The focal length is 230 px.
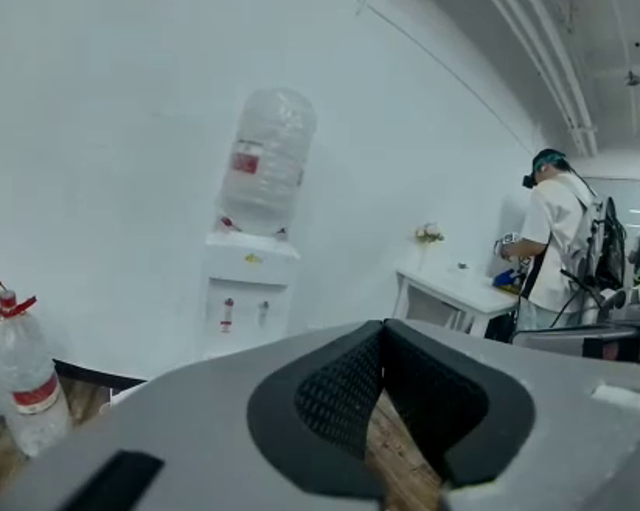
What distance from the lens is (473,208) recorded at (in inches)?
60.93

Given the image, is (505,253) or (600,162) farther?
(600,162)

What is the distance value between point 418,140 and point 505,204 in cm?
129.5

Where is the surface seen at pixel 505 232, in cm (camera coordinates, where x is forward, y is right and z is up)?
(182.5, 178.1, 14.7)

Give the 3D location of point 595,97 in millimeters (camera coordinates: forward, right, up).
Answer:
(1140, 3316, 1788)

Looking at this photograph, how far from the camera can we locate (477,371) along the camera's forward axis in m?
0.057

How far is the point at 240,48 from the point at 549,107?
3.606 m

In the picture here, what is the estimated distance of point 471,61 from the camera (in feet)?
3.897

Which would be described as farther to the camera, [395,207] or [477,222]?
[477,222]

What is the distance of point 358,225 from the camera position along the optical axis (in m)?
1.214

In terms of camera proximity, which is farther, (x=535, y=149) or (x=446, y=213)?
(x=535, y=149)

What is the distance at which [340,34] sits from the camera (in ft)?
2.904

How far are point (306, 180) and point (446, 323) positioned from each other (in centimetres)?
154.8

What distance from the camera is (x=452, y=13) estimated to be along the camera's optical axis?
1.002 m

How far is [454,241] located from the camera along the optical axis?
1535 millimetres

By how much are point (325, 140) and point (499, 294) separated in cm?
126.8

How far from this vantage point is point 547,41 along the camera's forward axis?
83.3cm
